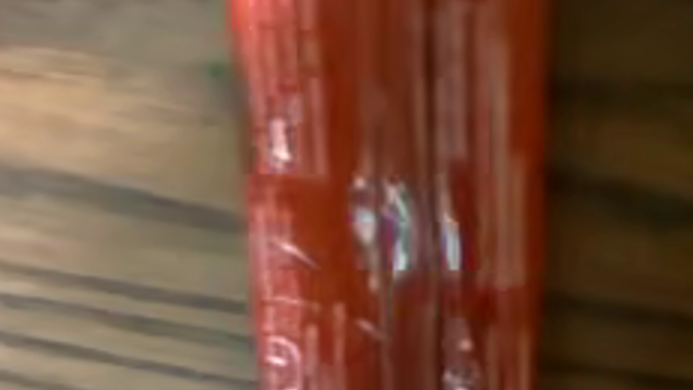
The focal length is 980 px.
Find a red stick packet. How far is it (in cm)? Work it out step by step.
Location: (385, 145)
Endpoints: (250, 162), (541, 162)
Size in pixels = 541 − 250 = 291 px
True size ≈ 2.5 cm
Depth = focal length × true size / size in pixels = 980 × 2.5 / 291 = 8.4 cm
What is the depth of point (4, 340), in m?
0.11
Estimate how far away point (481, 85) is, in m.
0.08
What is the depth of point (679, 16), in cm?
8.4
